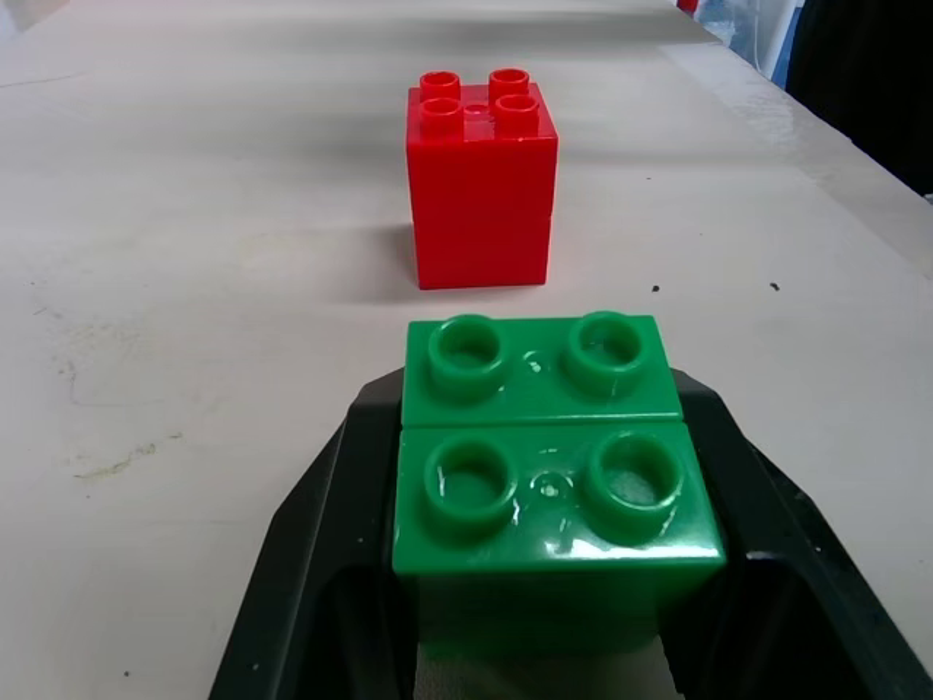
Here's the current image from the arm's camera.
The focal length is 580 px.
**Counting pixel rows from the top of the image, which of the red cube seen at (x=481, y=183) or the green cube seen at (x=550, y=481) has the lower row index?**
the red cube

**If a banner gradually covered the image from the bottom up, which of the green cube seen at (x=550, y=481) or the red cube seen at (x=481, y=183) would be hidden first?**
the green cube

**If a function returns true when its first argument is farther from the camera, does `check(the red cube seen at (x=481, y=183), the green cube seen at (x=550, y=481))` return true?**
yes

